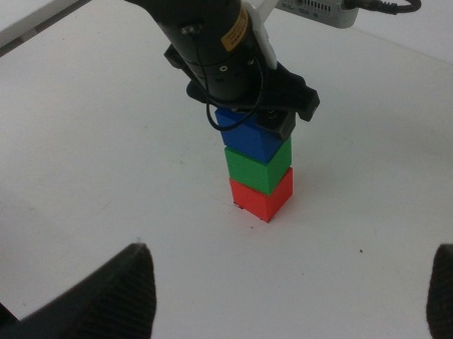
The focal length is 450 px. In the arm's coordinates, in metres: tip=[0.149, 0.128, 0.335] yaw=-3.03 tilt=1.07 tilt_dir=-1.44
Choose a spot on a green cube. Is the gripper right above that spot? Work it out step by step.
Green cube: at (259, 174)
Going straight down, the gripper lands: below the picture
Offset right in the picture ≈ -0.024 m
Offset up in the picture ≈ 0.234 m
Picture right, in the arm's axes = (cos(yaw), sin(yaw)) = (cos(-3.03), sin(-3.03)) = (-0.994, -0.111)
Picture up, in the arm's axes = (-sin(yaw), cos(yaw)) = (0.111, -0.994)
Move = offset right * picture right + offset up * picture up = -0.024 * (-0.994, -0.111) + 0.234 * (0.111, -0.994) = (0.050, -0.230) m
Goal = tip + move = (0.149, 0.128) + (0.050, -0.230) = (0.199, -0.102) m
Distance to move = sqrt(0.050^2 + (-0.230)^2) = 0.235 m
Lined up (within 0.02 m)? 0.235 >= 0.02, so no
